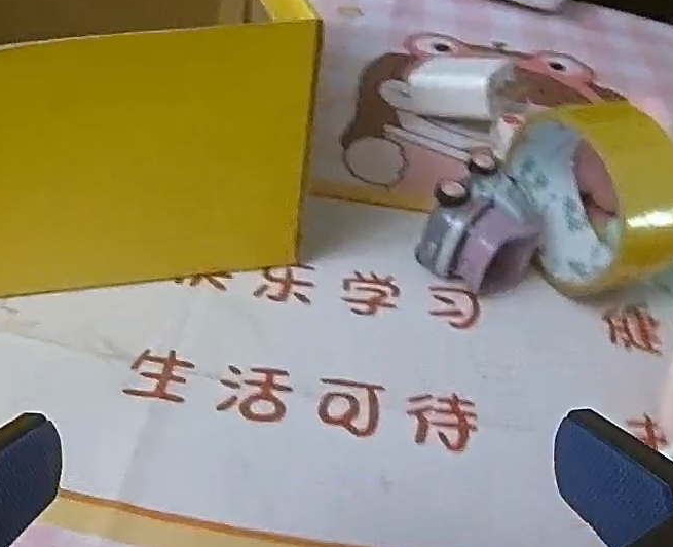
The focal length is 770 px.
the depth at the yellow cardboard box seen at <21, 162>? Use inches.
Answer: 10in
